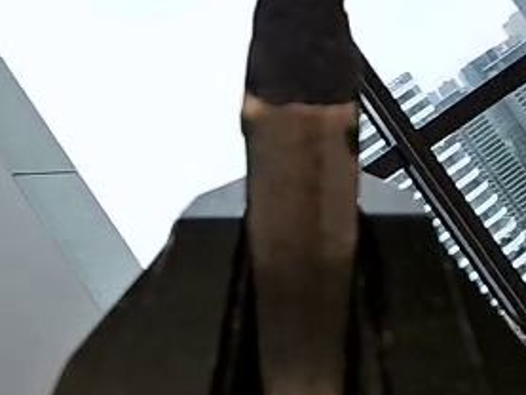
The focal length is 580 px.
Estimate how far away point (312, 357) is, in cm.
8.2
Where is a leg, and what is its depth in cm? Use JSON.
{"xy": [300, 348], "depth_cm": 8.1}
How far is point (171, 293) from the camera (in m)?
0.07
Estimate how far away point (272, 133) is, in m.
0.07
